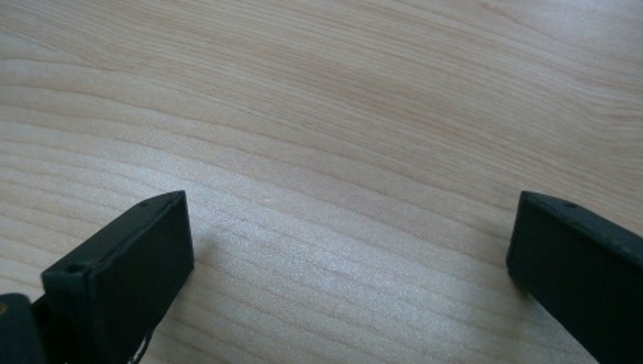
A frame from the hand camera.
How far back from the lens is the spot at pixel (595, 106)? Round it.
approx. 12 centimetres
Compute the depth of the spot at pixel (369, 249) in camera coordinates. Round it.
approx. 10 centimetres
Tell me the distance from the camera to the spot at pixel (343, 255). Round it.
approx. 10 centimetres
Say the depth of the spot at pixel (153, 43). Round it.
approx. 14 centimetres
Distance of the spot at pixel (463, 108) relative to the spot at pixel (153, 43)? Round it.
approx. 13 centimetres
